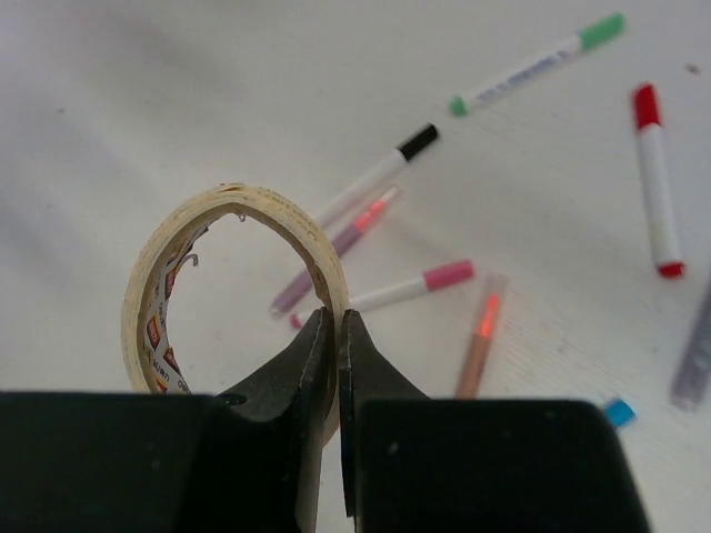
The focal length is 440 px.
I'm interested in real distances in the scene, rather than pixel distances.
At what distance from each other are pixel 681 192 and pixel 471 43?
0.175 metres

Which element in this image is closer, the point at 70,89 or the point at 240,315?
the point at 240,315

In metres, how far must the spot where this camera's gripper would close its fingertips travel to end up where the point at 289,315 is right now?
0.155

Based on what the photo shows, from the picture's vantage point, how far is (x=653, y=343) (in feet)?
0.772

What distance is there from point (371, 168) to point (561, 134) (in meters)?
0.127

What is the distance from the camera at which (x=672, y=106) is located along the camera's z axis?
0.267 metres

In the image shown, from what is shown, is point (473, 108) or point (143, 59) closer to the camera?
point (473, 108)

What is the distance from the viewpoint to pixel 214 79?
38.2cm

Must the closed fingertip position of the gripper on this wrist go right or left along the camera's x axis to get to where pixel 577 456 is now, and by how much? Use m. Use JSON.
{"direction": "right", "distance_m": 0.022}

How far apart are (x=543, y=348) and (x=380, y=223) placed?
0.130 meters

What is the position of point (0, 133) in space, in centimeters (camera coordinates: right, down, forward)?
(-36.7, -14.4, 44.5)

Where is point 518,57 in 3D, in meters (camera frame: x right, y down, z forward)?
(0.115, -0.153, 0.306)

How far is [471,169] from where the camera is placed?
29.2 centimetres

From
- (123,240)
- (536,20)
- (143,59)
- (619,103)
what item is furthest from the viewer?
(143,59)

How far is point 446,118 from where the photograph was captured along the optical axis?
30.8 cm

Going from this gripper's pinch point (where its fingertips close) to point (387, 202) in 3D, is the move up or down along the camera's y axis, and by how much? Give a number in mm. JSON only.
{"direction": "up", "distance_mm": 66}

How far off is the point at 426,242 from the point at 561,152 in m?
0.104

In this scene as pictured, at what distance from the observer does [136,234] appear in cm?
35.8

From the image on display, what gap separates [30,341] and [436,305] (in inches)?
13.14

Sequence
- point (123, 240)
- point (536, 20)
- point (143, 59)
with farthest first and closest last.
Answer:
point (143, 59)
point (123, 240)
point (536, 20)

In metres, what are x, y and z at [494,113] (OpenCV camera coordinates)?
(0.096, -0.110, 0.299)

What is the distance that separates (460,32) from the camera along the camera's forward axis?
32.4cm

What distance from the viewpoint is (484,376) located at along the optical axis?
0.255m

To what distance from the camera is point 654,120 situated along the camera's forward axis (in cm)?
25.9

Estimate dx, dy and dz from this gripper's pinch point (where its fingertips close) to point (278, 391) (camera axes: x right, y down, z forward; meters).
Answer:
(-0.008, 0.005, -0.069)

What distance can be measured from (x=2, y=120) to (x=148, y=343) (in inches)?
18.29

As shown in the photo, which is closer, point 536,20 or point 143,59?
point 536,20
